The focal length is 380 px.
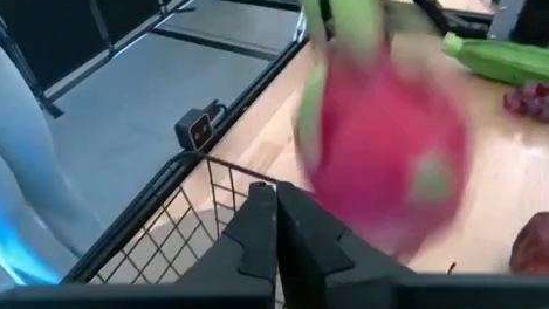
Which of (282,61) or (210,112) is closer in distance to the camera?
(210,112)

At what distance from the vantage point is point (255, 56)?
2317 millimetres

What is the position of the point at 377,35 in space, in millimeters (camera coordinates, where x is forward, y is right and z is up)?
(167, 45, 52)

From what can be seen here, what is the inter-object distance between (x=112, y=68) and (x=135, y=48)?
261 mm

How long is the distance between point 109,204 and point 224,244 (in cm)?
166.2

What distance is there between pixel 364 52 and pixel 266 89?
0.500m

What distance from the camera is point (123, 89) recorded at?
2.171 meters

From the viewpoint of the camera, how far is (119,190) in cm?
161.8

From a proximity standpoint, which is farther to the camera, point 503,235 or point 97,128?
point 97,128

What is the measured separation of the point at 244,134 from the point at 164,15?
8.652 feet

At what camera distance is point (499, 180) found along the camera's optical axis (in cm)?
48.8

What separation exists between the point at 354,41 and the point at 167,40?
264.0cm

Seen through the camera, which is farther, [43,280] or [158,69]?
[158,69]

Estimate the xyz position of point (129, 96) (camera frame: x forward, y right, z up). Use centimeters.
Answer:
(211.7, -85.0, 33.9)

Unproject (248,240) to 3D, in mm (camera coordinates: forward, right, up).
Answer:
(69, -5, -16)

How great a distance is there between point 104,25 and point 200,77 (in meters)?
0.793

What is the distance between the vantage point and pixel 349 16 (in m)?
0.169

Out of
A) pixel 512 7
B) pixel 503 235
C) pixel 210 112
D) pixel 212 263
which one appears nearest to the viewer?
pixel 212 263

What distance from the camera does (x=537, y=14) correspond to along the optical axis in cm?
64.1

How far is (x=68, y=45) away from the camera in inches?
84.16

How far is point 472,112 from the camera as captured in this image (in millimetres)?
578

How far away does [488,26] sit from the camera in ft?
2.320

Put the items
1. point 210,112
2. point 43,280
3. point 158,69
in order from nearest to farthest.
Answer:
point 210,112
point 43,280
point 158,69
